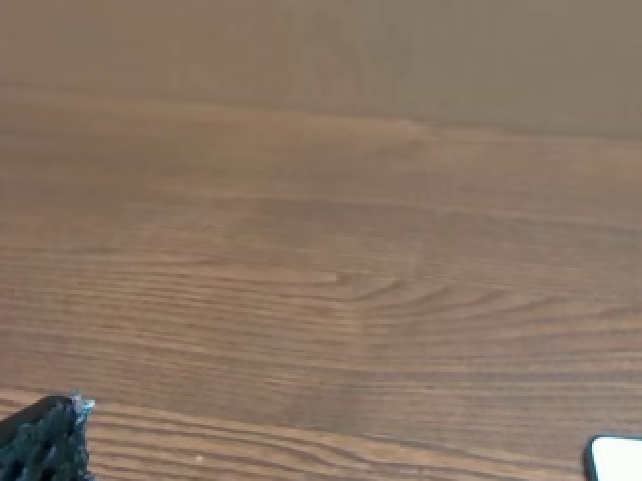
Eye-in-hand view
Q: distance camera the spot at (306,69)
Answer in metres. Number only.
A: 0.612
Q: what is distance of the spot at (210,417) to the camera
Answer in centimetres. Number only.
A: 32.0
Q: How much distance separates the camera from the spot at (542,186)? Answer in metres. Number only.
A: 0.498
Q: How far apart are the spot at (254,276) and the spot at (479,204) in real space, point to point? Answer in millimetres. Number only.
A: 178
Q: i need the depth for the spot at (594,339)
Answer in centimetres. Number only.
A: 35.1
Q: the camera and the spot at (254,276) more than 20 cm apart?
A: Yes
